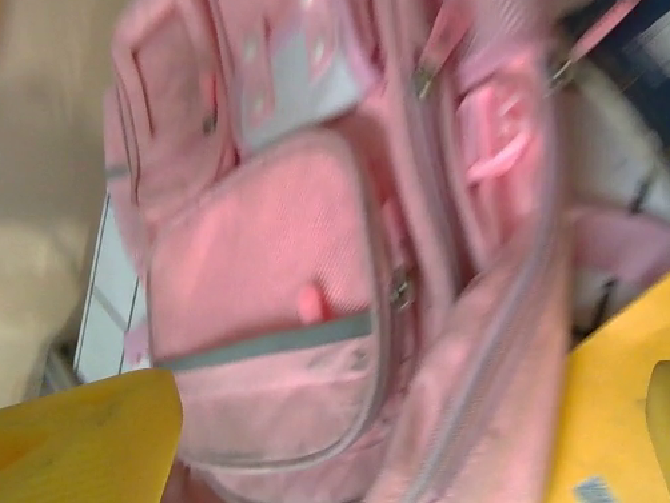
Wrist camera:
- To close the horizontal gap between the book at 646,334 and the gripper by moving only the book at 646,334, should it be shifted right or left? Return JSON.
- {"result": "left"}
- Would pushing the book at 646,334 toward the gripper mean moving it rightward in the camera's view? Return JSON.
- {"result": "no"}
